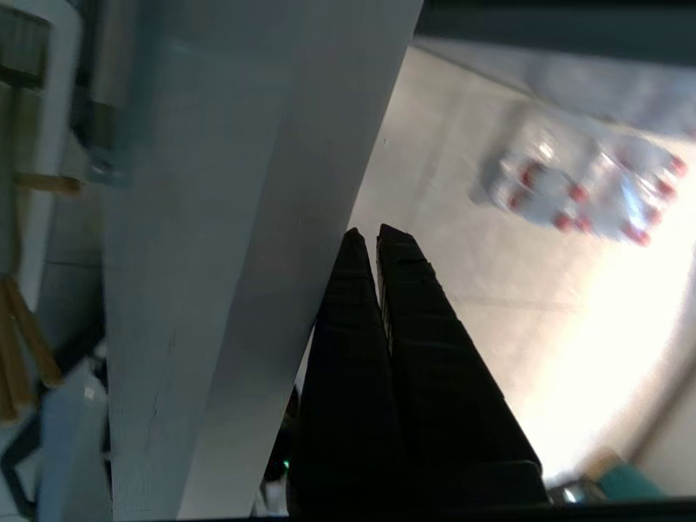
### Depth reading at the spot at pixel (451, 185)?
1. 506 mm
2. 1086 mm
2.

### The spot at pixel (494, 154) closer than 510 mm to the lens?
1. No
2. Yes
1.

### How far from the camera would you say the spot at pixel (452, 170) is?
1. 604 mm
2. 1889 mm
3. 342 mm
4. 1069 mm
4.

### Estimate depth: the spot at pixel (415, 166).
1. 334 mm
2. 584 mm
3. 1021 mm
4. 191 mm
3.

